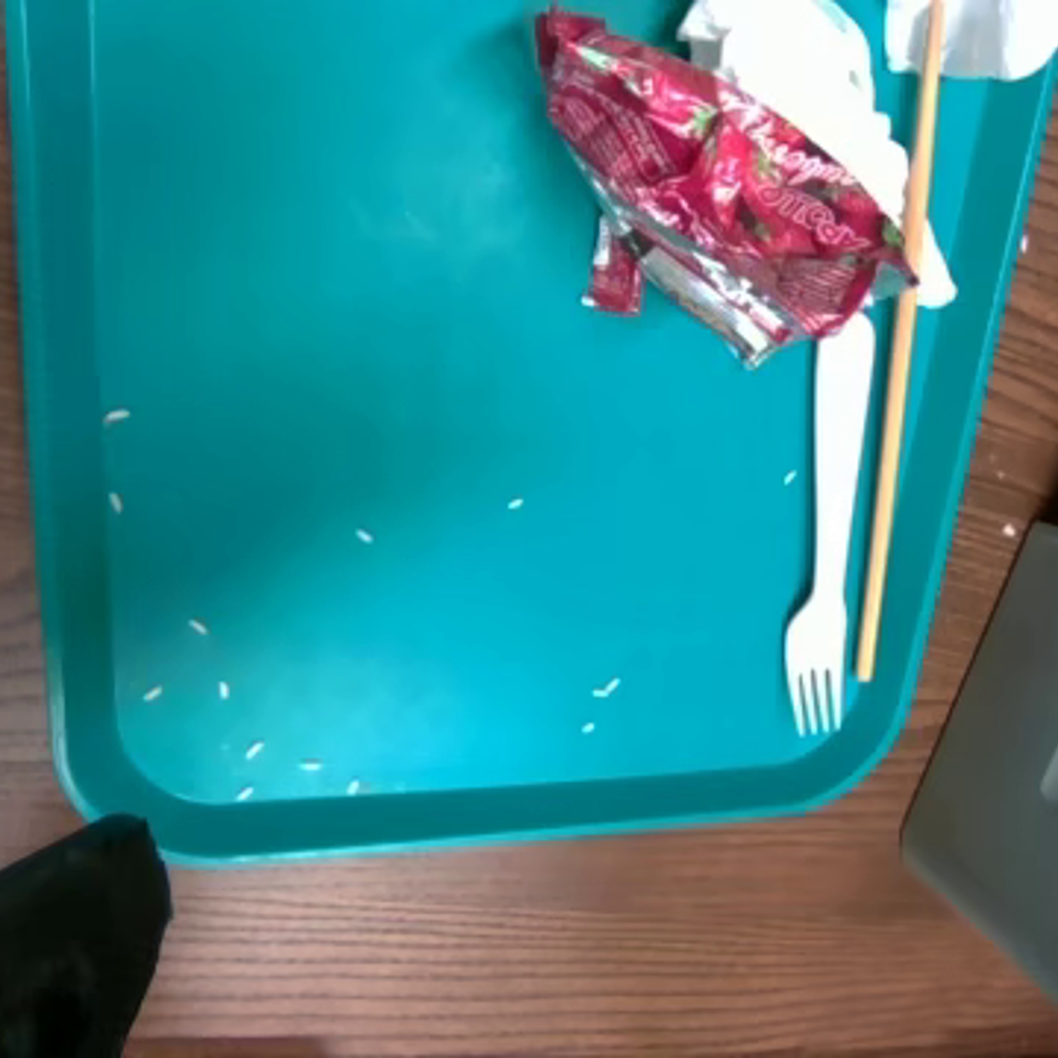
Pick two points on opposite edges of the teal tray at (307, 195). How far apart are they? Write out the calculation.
Actual size ~ 30.0 cm
Opposite edges: (30, 432), (971, 432)
Apparent size = 971 - 30 = 941 px
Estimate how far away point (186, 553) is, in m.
0.287
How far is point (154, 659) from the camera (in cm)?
29.3
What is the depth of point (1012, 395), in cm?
37.0
